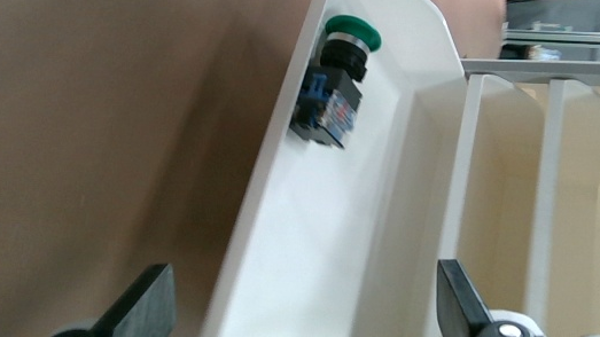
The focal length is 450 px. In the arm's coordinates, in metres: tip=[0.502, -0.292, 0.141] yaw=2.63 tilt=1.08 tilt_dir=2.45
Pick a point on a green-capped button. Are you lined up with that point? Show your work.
Green-capped button: at (359, 29)
Going straight down, the gripper lands at: (72, 193)
Gap right in the image ≈ 0.148 m
Gap up in the image ≈ 0.075 m
Image right, in the arm's axes = (cos(yaw), sin(yaw)) = (cos(2.63), sin(2.63)) = (-0.872, 0.490)
Image up, in the arm's axes = (-sin(yaw), cos(yaw)) = (-0.490, -0.872)
Move = gap right × image right + gap up × image up = 0.148 × (-0.872, 0.490) + 0.075 × (-0.490, -0.872) = (-0.166, 0.007) m
Goal = tip + move = (0.502, -0.292) + (-0.166, 0.007) = (0.336, -0.285) m
Distance to move = √((-0.166)² + 0.007²) = 0.166 m
Lined up (within 0.02 m)? 0.166 ≥ 0.02, so no
